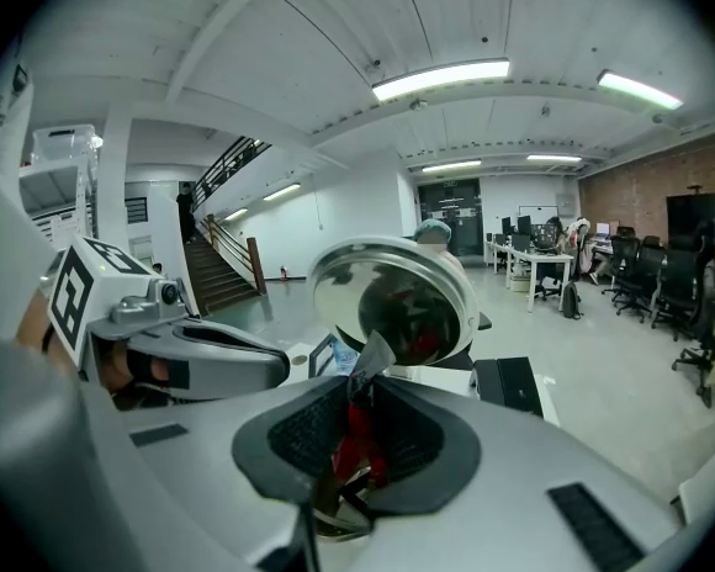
The camera is separated from pixel (x=254, y=274) by 3.89 m.
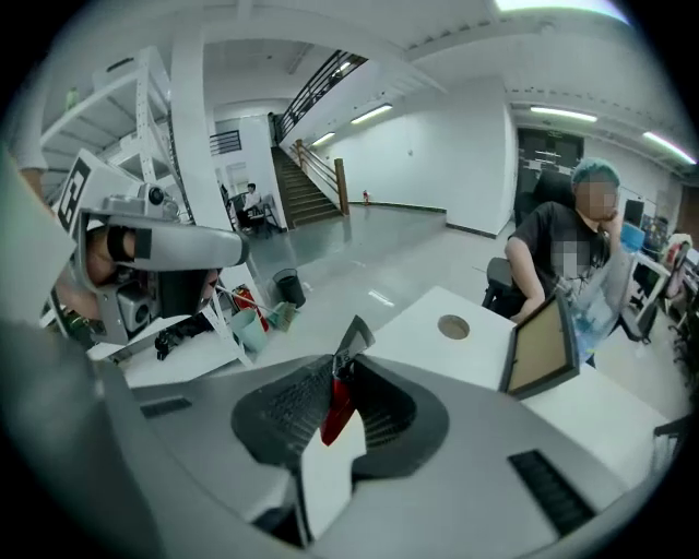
The camera is separated from pixel (x=335, y=335) by 1.25 m.
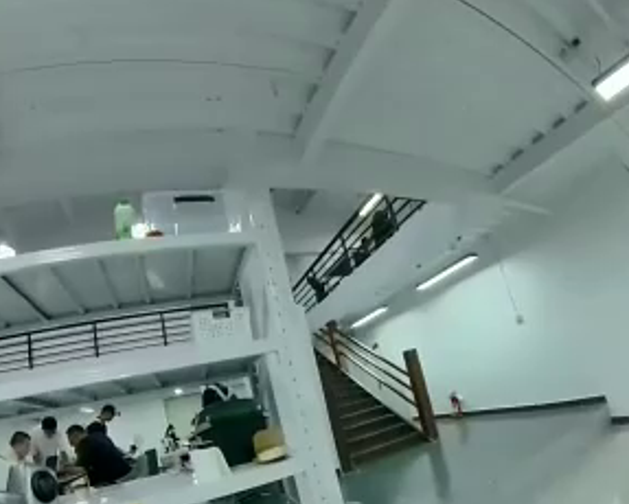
The camera is separated from pixel (x=172, y=480) by 0.94 m.
